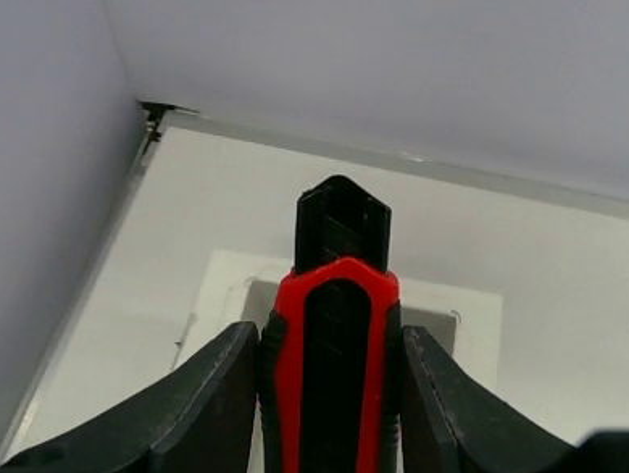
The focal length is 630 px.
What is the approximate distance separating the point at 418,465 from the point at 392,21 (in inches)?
11.56

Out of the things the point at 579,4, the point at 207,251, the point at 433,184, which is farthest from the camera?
the point at 433,184

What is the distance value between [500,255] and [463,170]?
69 mm

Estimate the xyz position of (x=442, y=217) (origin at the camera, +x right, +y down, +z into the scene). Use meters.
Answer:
(0.080, -0.012, 0.393)

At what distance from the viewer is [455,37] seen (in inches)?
13.40

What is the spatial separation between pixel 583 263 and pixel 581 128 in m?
0.081

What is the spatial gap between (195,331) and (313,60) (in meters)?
0.219

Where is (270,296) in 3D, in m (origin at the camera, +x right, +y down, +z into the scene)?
(-0.016, 0.022, 0.228)

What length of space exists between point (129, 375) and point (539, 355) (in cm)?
22.5

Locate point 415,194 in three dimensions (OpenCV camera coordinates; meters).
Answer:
(0.065, -0.026, 0.402)

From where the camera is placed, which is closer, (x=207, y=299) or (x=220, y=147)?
(x=207, y=299)

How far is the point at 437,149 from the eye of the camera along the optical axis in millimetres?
415

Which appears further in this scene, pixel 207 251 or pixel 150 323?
pixel 207 251

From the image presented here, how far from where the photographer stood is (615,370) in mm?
337

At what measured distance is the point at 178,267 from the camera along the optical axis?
376 mm

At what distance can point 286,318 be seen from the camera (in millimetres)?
129

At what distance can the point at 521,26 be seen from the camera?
32.3 centimetres

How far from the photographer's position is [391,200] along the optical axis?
0.400m

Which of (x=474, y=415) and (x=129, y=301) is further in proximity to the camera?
(x=129, y=301)

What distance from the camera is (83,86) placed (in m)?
0.391

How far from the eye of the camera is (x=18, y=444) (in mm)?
326

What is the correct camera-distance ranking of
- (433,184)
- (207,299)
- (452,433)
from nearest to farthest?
(452,433) → (207,299) → (433,184)

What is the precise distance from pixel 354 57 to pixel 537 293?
0.174 m
